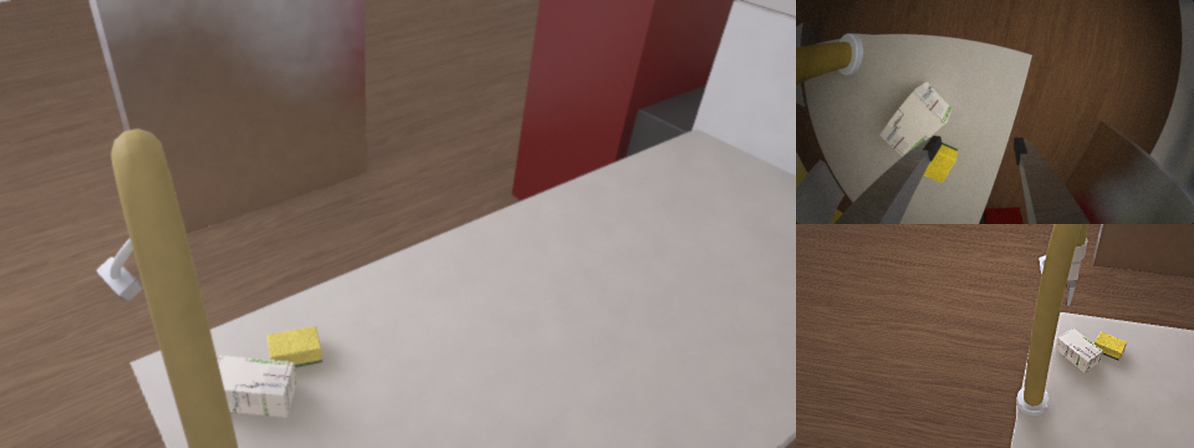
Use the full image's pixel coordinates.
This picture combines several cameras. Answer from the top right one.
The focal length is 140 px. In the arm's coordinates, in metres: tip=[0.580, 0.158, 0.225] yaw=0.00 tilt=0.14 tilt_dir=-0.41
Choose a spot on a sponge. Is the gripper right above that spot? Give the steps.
Sponge: at (941, 163)
Spot straight below the gripper: (976, 93)
Gap right in the picture ≈ -0.078 m
Gap up in the picture ≈ -0.125 m
Picture right, in the arm's axes = (cos(yaw), sin(yaw)) = (cos(0.00), sin(0.00)) = (1.000, 0.000)
Picture up, in the arm's axes = (-sin(yaw), cos(yaw)) = (0.000, 1.000)
Move = gap right × picture right + gap up × picture up = -0.078 × (1.000, 0.000) + (-0.125) × (0.000, 1.000) = (-0.078, -0.125) m
New position = tip + move = (0.580, 0.158) + (-0.078, -0.125) = (0.502, 0.033) m
Distance to move = √((-0.078)² + (-0.125)²) = 0.147 m
Lined up (within 0.02 m)? 0.147 ≥ 0.02, so no
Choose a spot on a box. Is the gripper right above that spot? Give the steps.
Box: at (916, 119)
Spot straight below the gripper: (976, 93)
Gap right in the picture ≈ -0.095 m
Gap up in the picture ≈ -0.019 m
Picture right, in the arm's axes = (cos(yaw), sin(yaw)) = (cos(0.00), sin(0.00)) = (1.000, 0.000)
Picture up, in the arm's axes = (-sin(yaw), cos(yaw)) = (0.000, 1.000)
Move = gap right × picture right + gap up × picture up = -0.095 × (1.000, 0.000) + (-0.019) × (0.000, 1.000) = (-0.095, -0.019) m
New position = tip + move = (0.580, 0.158) + (-0.095, -0.019) = (0.485, 0.139) m
Distance to move = √((-0.095)² + (-0.019)²) = 0.097 m
Lined up (within 0.02 m)? 0.097 ≥ 0.02, so no
